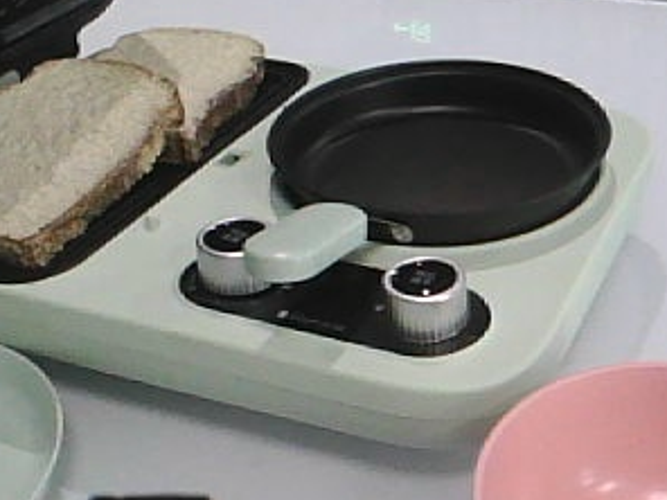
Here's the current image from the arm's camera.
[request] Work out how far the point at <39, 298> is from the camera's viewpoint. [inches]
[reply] about 18.6 inches
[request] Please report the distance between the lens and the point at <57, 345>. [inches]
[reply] about 19.0 inches
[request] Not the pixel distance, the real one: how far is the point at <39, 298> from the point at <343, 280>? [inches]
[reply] about 4.9 inches
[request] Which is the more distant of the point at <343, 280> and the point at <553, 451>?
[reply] the point at <343, 280>
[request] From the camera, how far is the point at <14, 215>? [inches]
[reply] about 19.6 inches
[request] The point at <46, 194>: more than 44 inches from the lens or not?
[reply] nope
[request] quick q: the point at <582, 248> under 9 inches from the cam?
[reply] nope
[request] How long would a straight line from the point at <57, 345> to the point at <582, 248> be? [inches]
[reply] about 8.9 inches
